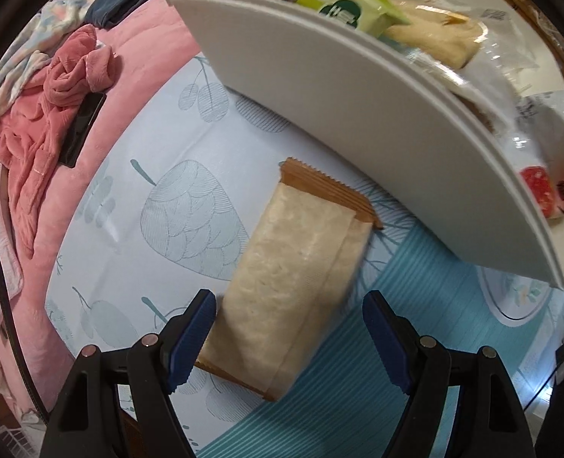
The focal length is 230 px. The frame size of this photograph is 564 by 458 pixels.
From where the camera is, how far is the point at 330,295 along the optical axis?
110 mm

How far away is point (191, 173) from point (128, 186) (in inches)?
1.86

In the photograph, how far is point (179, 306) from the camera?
0.395ft

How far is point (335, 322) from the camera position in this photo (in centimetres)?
11.1

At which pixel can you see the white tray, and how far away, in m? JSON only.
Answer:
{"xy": [364, 135], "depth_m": 0.082}

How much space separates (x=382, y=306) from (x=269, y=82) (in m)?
0.112

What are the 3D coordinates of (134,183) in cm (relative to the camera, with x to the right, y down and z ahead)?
(-9.5, -3.0, 12.7)

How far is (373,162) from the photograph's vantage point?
0.317 feet

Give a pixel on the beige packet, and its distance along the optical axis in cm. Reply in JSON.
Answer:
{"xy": [293, 279], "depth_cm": 11.2}

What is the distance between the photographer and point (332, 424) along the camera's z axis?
10.3cm

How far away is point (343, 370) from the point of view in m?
0.107

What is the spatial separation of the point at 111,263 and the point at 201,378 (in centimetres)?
9.3

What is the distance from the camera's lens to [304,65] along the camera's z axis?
0.064 m

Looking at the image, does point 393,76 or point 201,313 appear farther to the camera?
point 201,313

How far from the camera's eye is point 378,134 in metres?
0.075

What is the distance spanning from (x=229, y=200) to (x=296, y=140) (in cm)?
5.0

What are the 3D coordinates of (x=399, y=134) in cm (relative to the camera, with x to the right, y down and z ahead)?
(3.8, -3.1, 6.5)

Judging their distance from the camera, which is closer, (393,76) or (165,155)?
(393,76)
